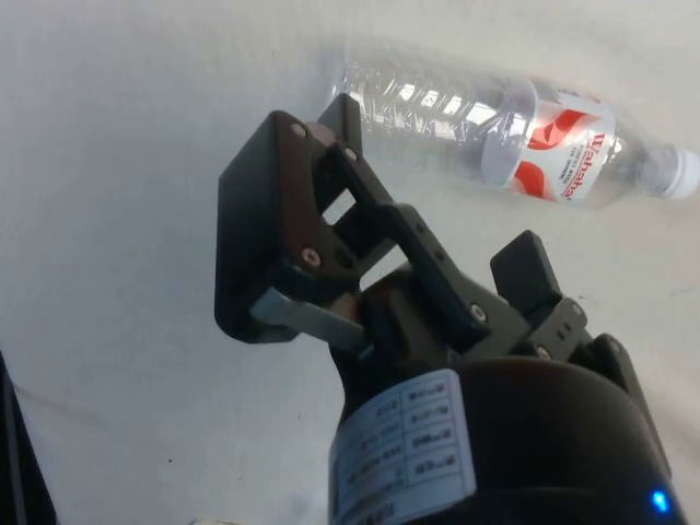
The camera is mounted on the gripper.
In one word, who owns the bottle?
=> Unknown
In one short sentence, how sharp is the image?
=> The image is somewhat soft and slightly blurry.
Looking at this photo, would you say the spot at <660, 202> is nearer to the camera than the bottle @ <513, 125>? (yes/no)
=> no
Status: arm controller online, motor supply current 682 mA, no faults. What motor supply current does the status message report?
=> 682 mA
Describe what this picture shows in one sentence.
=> A black robotic gripper with a blue light is near a clear plastic bottle with a red and white label, lying on its side on a pale surface.
